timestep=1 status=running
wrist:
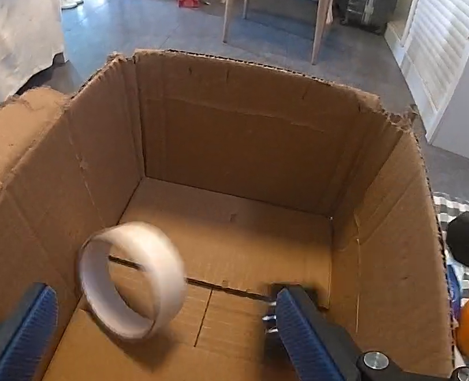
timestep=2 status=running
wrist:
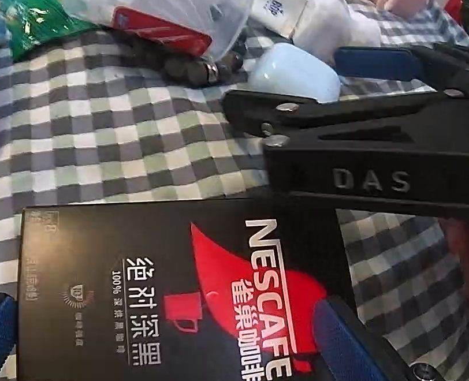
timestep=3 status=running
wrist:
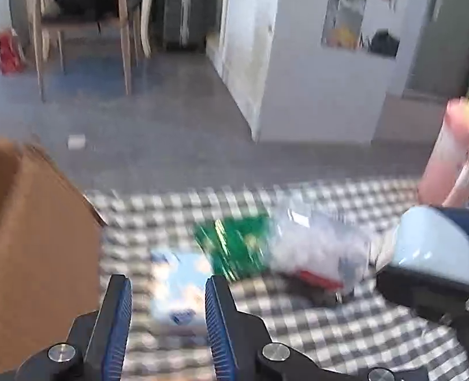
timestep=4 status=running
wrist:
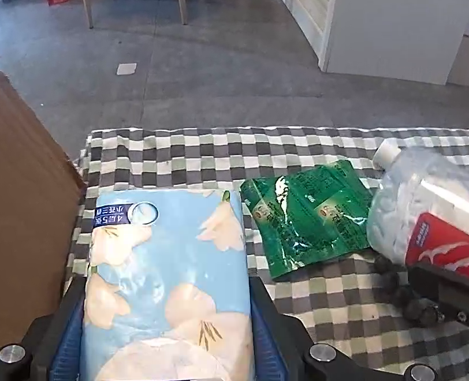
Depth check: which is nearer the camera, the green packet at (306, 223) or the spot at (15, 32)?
It's the green packet at (306, 223).
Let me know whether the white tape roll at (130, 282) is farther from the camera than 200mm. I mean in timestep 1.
yes
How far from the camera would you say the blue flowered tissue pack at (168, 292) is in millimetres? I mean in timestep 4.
The depth is 100mm.
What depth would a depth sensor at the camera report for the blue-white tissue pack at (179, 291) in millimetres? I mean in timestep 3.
Estimated at 271mm.
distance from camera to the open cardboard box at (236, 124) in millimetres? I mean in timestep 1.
Somewhere near 298mm.
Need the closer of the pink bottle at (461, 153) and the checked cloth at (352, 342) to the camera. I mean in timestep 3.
The checked cloth is closer to the camera.
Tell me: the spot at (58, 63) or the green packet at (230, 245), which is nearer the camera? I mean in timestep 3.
Looks like the green packet at (230, 245).
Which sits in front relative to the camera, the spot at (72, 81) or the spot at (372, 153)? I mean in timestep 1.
The spot at (372, 153), by the look of it.
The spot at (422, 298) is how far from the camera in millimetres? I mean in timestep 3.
123mm.
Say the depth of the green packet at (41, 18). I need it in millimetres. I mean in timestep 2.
167mm, roughly.
